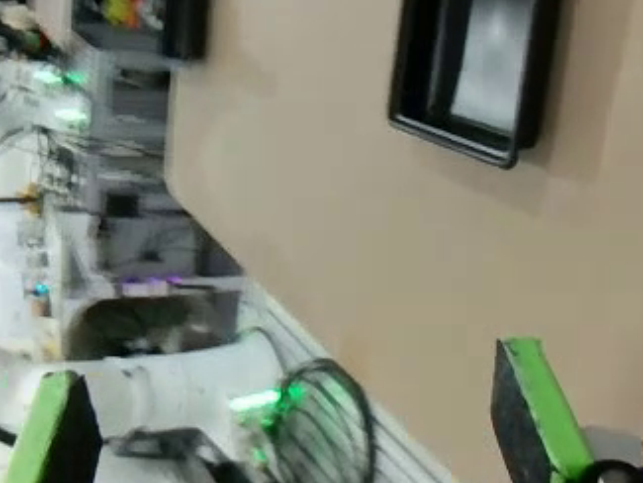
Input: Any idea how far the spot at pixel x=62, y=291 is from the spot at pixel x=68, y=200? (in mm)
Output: That's roughly 381 mm.
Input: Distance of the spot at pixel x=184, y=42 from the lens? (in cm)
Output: Maybe 93.3 cm.
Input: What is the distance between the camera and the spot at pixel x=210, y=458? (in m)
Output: Roughly 1.274 m.
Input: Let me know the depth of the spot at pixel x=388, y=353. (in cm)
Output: That's 57.2 cm.
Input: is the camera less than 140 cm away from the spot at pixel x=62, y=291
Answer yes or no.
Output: No.
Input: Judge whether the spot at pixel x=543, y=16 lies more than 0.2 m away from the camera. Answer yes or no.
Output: Yes.
